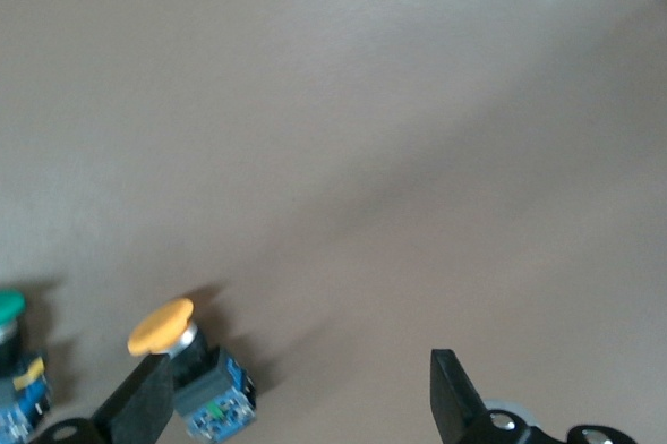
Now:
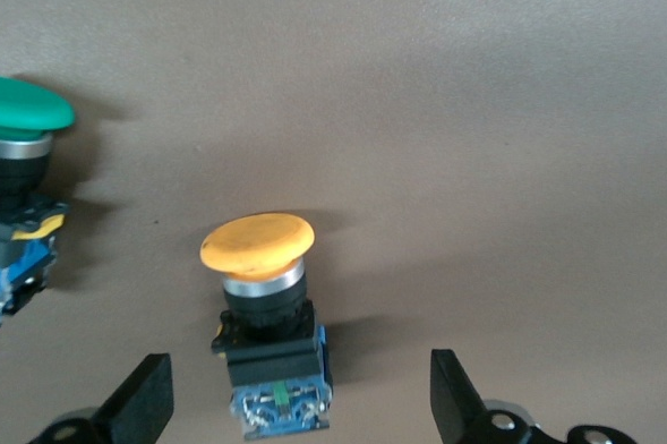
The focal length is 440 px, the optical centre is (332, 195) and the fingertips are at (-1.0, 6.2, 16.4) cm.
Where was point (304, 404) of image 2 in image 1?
[233, 411]
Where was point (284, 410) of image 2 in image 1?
[222, 419]
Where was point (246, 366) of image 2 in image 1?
[183, 401]
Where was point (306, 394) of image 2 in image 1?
[232, 404]
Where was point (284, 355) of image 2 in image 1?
[203, 385]
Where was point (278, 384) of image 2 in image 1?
[209, 405]
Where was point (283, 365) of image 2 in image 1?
[205, 391]
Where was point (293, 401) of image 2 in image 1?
[226, 411]
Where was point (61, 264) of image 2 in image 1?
[55, 389]
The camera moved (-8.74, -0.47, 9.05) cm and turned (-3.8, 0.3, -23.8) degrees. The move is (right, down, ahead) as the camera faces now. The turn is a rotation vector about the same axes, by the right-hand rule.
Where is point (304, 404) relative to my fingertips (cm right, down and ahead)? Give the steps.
Same point in image 1: (233, 411)
Lens distortion: small
Corrected for the turn = (233, 411) rotated by (3.8, -0.3, 23.8) degrees = (162, 320)
Disparity in x = 162 − 304 = -142 px
Pixels from centre = 162 − 332 = -170 px
Depth = (focal length × move right − pixels from centre × move ahead) ÷ disparity = (440 × (-8.74) − (-170) × 9.05) ÷ (-142) = (-3845.6 − (-1538.5)) ÷ (-142) = -2307.1 ÷ (-142) = 16.2 cm
Right of the camera = (x − centre x) × depth ÷ focal length = (304 − 332) × 16.2 ÷ 440 = -1.0 cm
Down from the camera = (y − centre y) × depth ÷ focal length = (404 − 195) × 16.2 ÷ 440 = 7.7 cm
From the fingertips = (right, down, depth) − fingertips = (-1.0, 7.7, 16.2) − (-1.0, 6.2, 16.4) = (0.0, 1.5, -0.2) cm
Between the fingers? maybe
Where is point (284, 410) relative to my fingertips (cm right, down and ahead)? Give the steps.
Same point in image 1: (222, 419)
Lens distortion: small
Corrected for the turn = (222, 419) rotated by (3.8, -0.3, 23.8) degrees = (149, 323)
Disparity in x = 149 − 284 = -135 px
Pixels from centre = 149 − 332 = -183 px
Depth = (focal length × move right − pixels from centre × move ahead) ÷ disparity = (440 × (-8.74) − (-183) × 9.05) ÷ (-135) = (-3845.6 − (-1656.15)) ÷ (-135) = -2189.45 ÷ (-135) = 16.2 cm
Right of the camera = (x − centre x) × depth ÷ focal length = (284 − 332) × 16.2 ÷ 440 = -1.8 cm
Down from the camera = (y − centre y) × depth ÷ focal length = (410 − 195) × 16.2 ÷ 440 = 7.9 cm
From the fingertips = (right, down, depth) − fingertips = (-1.8, 7.9, 16.2) − (-1.0, 6.2, 16.4) = (-0.8, 1.7, -0.2) cm
Between the fingers? maybe
